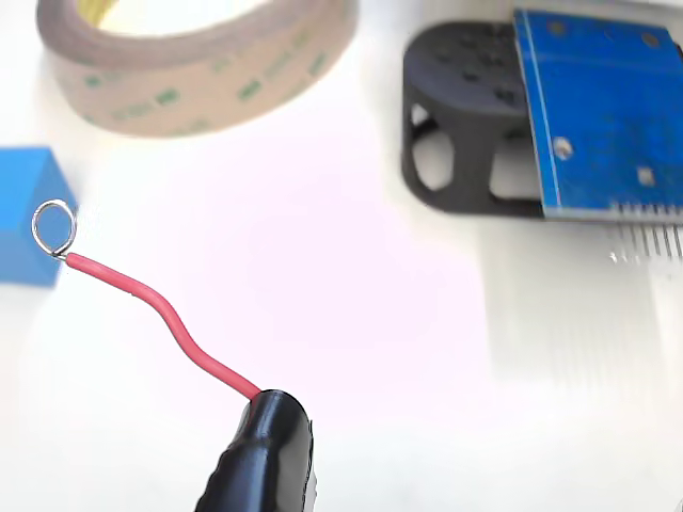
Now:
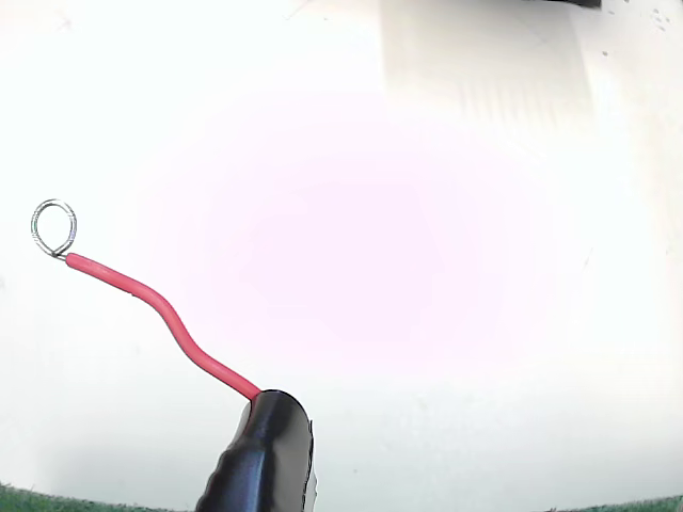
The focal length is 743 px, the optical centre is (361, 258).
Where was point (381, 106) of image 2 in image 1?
[484, 324]
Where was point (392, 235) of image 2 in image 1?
[492, 442]
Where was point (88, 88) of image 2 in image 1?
[218, 292]
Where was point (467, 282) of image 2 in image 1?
[551, 480]
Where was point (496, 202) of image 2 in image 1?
[577, 410]
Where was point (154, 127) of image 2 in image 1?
[285, 338]
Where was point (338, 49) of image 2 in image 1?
[446, 267]
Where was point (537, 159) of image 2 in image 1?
[612, 369]
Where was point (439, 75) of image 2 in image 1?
[533, 292]
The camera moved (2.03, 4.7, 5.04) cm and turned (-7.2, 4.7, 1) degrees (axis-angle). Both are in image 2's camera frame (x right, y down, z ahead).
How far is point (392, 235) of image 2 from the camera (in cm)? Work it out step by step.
Same point in image 1: (492, 442)
Lens distortion: too large to triangulate
Depth ≈ 25.9 cm
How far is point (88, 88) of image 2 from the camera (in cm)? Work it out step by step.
Same point in image 1: (218, 292)
Lens distortion: too large to triangulate
Depth ≈ 28.2 cm
